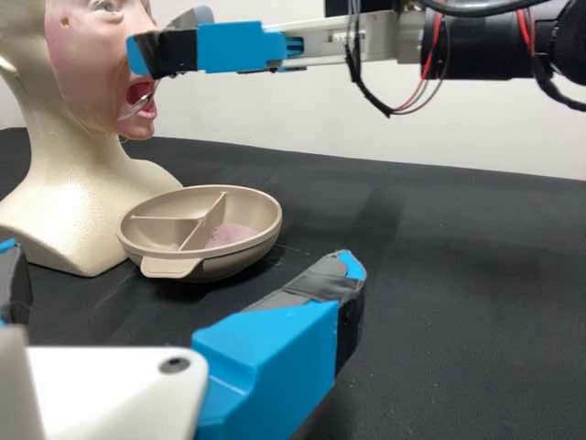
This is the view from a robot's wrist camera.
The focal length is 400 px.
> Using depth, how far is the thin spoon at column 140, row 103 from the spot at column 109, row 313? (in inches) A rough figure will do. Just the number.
8
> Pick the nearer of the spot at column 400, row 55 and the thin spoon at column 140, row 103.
spot at column 400, row 55
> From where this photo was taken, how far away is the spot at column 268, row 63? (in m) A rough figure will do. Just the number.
0.33
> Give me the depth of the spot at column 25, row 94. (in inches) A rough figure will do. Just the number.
16
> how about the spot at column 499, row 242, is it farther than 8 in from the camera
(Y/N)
Y.
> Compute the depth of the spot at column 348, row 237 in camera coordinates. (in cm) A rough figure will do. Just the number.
48
